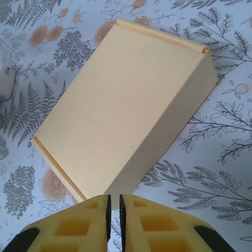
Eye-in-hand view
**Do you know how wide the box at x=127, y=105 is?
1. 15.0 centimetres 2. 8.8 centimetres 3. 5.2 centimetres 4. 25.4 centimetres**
1. 15.0 centimetres

